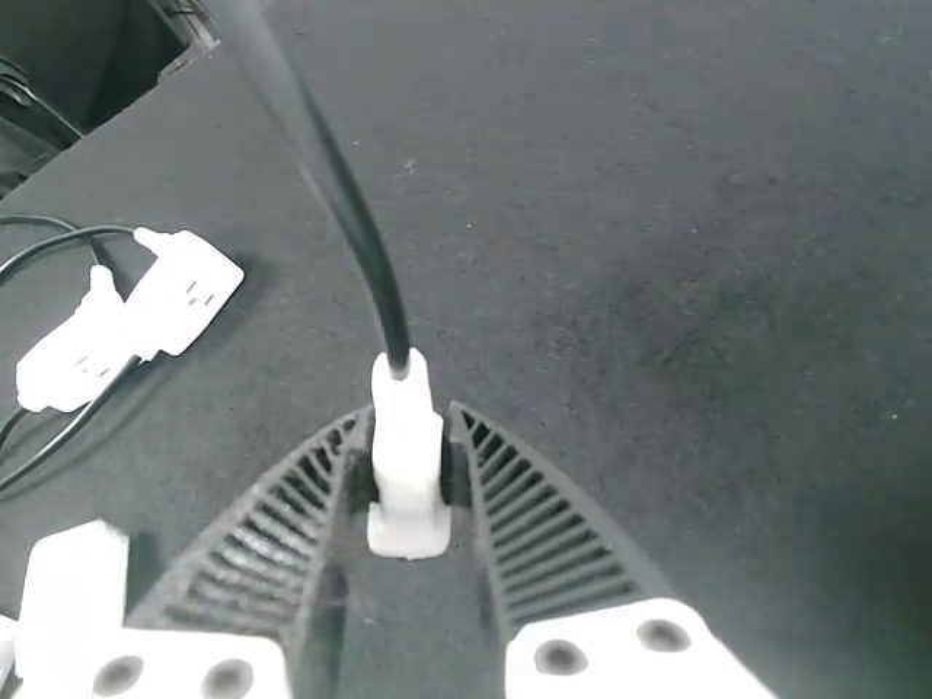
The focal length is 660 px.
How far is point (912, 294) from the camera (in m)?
0.21
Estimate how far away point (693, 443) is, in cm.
21.3
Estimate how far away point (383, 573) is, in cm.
22.7
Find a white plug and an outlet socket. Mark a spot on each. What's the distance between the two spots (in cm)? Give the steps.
White plug: at (405, 488), depth ≈ 12.1 cm
Outlet socket: at (187, 290), depth ≈ 28.1 cm
Offset across the image ≈ 11.5 cm
Depth offset = 28.1 − 12.1 = 16.0 cm
Total distance = √(offset across the image² + depth offset²) = √(11.5² + 16.0²) = 19.7 cm
